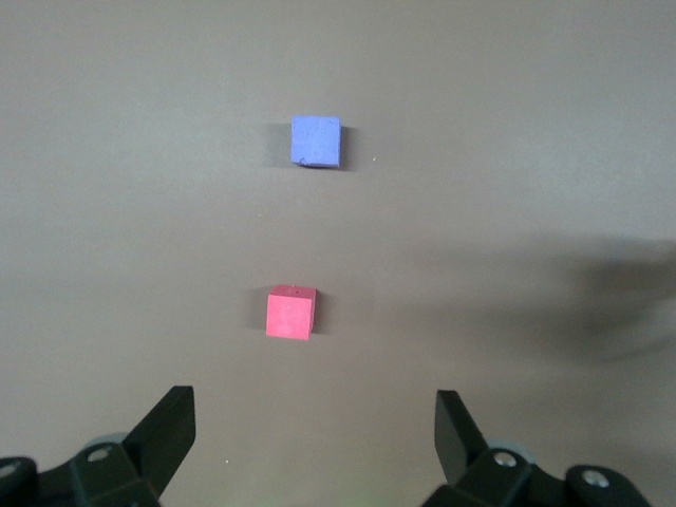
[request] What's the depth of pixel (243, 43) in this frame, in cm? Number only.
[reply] 55.9
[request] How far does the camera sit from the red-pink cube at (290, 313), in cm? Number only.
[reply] 55.7
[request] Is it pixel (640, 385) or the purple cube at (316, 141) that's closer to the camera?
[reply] purple cube at (316, 141)
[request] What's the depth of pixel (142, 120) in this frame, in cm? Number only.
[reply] 57.9
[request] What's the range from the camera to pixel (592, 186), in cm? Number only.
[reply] 57.7
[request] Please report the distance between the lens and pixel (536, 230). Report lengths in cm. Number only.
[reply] 58.9
